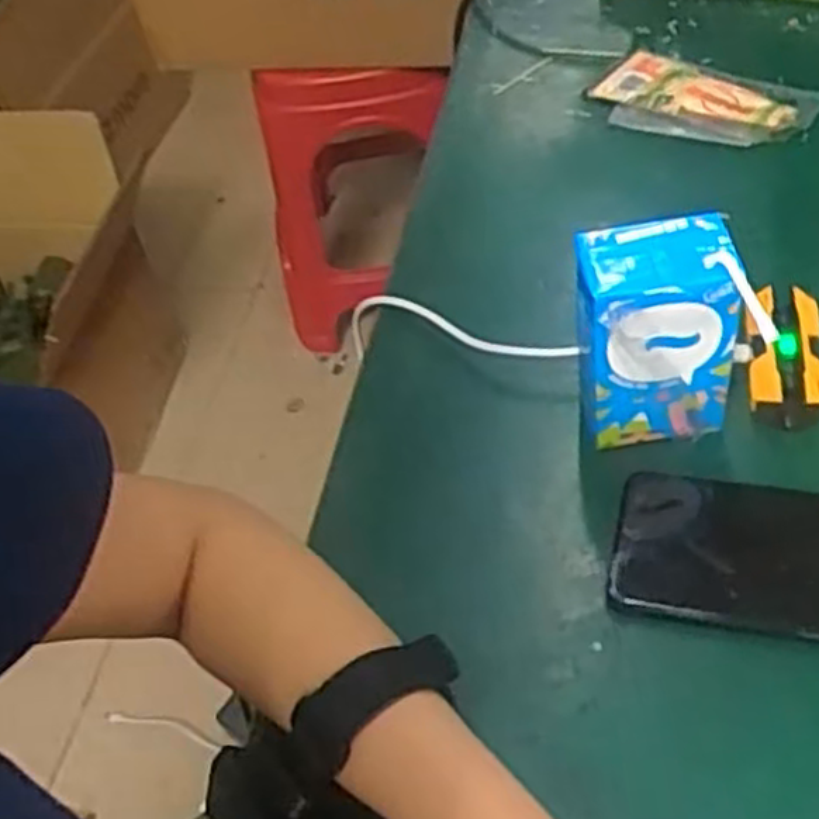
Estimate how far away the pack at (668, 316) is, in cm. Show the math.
Edges: (656, 220), (656, 441)
Actual size ~ 10.1 cm
Size in pixels = 441 - 220 = 221 px
Focal length ~ 990 px
Depth = focal length * actual size / size in pixels = 990 * 10.1 / 221 = 45.2 cm
